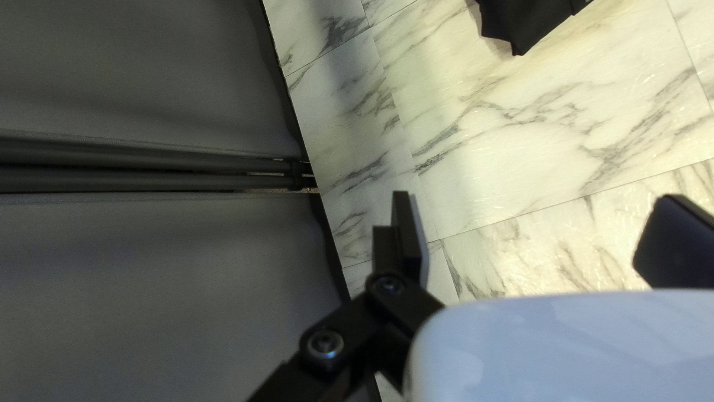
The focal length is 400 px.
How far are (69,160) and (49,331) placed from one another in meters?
0.138

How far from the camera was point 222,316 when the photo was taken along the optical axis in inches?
16.60

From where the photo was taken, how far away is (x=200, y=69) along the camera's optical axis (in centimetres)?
51.2

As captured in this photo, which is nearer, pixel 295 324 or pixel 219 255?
pixel 219 255

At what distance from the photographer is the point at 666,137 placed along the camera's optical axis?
16.32 inches

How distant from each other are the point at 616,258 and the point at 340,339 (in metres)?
0.450

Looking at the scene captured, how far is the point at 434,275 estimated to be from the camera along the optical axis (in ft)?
1.751

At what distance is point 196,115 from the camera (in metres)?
0.476

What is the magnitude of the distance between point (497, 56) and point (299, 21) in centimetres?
30.1

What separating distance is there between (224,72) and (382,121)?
22.6 cm

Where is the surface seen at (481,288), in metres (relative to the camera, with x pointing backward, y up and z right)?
(-0.507, -0.098, 0.154)

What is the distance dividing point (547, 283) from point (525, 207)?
92mm

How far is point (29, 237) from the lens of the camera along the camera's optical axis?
300 millimetres

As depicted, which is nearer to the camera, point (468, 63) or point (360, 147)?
point (468, 63)

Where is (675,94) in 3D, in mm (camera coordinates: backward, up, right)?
(-410, 119, 324)

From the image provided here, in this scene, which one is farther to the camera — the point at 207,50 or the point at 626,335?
the point at 207,50

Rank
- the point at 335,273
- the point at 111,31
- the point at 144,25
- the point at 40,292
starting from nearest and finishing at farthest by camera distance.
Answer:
the point at 40,292, the point at 111,31, the point at 144,25, the point at 335,273

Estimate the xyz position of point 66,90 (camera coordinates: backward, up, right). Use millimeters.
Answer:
(-354, 106, -258)

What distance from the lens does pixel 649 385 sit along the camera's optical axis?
6.1cm

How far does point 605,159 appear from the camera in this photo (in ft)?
1.444

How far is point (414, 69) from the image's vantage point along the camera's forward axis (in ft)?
1.748

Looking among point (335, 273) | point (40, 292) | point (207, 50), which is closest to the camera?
point (40, 292)

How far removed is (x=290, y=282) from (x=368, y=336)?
1.471 feet
